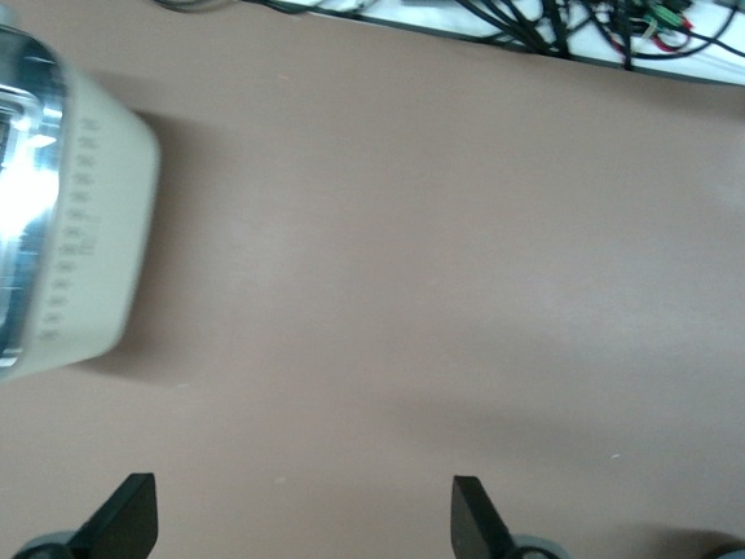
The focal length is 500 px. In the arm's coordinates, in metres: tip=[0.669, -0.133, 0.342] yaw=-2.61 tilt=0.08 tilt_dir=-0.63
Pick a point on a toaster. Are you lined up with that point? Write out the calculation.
Toaster: at (39, 168)
Where the gripper would land: (337, 373)
Error right in the picture ≈ -0.199 m
Error up in the picture ≈ 0.167 m
Picture right, in the arm's axes = (cos(yaw), sin(yaw)) = (cos(-2.61), sin(-2.61)) = (-0.862, -0.507)
Picture up, in the arm's axes = (-sin(yaw), cos(yaw)) = (0.507, -0.862)
Move = error right × picture right + error up × picture up = -0.199 × (-0.862, -0.507) + 0.167 × (0.507, -0.862) = (0.256, -0.043) m
Target = tip + move = (0.669, -0.133) + (0.256, -0.043) = (0.925, -0.176) m
Length of the move = √(0.256² + (-0.043)²) = 0.260 m
Lined up (within 0.02 m)? 0.260 ≥ 0.02, so no
